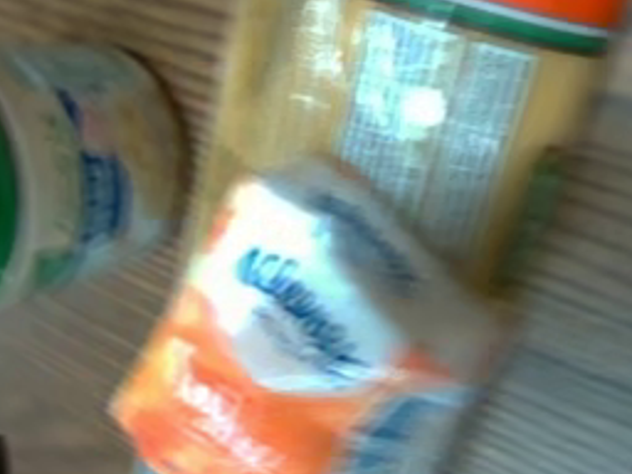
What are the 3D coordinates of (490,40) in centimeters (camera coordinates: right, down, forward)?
(3.2, -3.6, 14.4)

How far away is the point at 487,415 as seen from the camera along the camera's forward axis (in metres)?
0.197

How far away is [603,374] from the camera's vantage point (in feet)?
0.592

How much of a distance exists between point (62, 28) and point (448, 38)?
14.4 cm

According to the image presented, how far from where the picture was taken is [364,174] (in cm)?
15.9

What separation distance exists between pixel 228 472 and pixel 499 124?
8.5 centimetres

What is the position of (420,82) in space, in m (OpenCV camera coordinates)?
(0.020, -0.029, 0.149)

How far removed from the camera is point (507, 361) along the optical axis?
0.629 feet

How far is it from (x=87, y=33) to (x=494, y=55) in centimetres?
14.1

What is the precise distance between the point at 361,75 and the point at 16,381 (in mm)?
199

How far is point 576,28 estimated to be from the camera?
144mm

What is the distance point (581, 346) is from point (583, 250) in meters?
0.022

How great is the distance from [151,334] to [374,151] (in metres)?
0.123

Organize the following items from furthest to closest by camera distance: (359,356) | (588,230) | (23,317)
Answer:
(23,317) > (588,230) > (359,356)

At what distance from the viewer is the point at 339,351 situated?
13.7cm

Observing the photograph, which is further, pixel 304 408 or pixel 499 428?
pixel 499 428

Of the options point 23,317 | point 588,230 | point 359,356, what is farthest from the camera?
point 23,317

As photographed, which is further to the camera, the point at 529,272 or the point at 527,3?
the point at 529,272

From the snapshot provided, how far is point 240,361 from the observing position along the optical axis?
5.75 inches

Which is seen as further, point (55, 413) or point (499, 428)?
point (55, 413)

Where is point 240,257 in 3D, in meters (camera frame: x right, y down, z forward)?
(-0.013, 0.004, 0.144)

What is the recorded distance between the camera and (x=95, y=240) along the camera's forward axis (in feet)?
0.664

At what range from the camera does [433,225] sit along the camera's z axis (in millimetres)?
158
